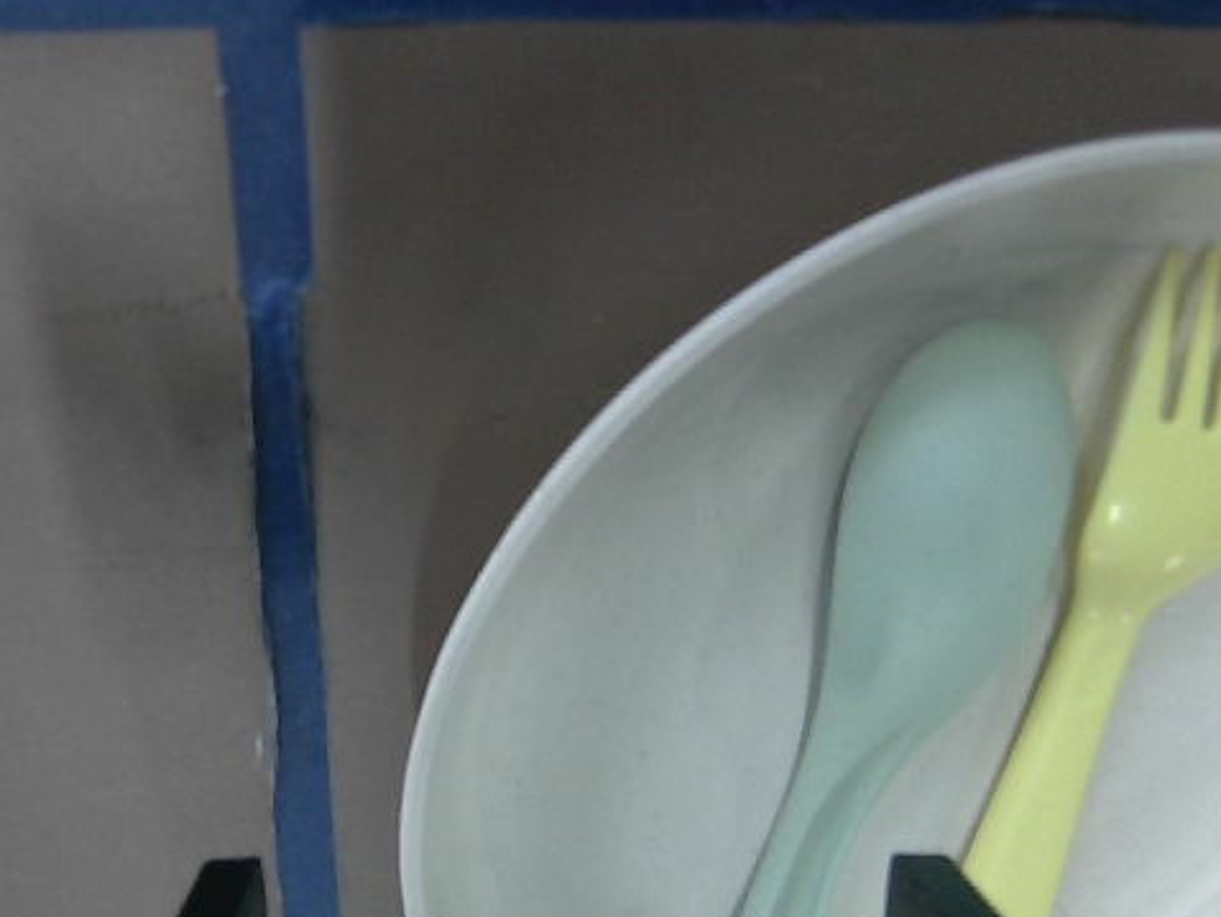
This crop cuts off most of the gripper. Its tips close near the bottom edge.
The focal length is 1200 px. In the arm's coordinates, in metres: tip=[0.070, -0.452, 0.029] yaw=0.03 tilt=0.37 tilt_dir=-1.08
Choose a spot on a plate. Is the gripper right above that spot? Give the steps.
Plate: at (609, 729)
Where the gripper would land: (519, 707)
Error right in the image ≈ 0.016 m
Error up in the image ≈ -0.007 m
Image right, in the arm's axes = (cos(yaw), sin(yaw)) = (cos(0.03), sin(0.03)) = (1.000, 0.030)
Image up, in the arm's axes = (-sin(yaw), cos(yaw)) = (-0.030, 1.000)
Move = error right × image right + error up × image up = 0.016 × (1.000, 0.030) + (-0.007) × (-0.030, 1.000) = (0.016, -0.007) m
Goal = tip + move = (0.070, -0.452) + (0.016, -0.007) = (0.086, -0.459) m
Distance to move = √(0.016² + (-0.007)²) = 0.017 m
Lined up (within 0.02 m)? 0.017 < 0.02, so yes
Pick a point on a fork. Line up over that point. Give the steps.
Fork: at (1181, 481)
Where the gripper would land: (519, 707)
Error right in the image ≈ 0.096 m
Error up in the image ≈ 0.038 m
Image right, in the arm's axes = (cos(yaw), sin(yaw)) = (cos(0.03), sin(0.03)) = (1.000, 0.030)
Image up, in the arm's axes = (-sin(yaw), cos(yaw)) = (-0.030, 1.000)
Move = error right × image right + error up × image up = 0.096 × (1.000, 0.030) + 0.038 × (-0.030, 1.000) = (0.095, 0.041) m
Goal = tip + move = (0.070, -0.452) + (0.095, 0.041) = (0.165, -0.411) m
Distance to move = √(0.095² + 0.041²) = 0.103 m
Already lined up (within 0.02 m)? 0.103 ≥ 0.02, so no
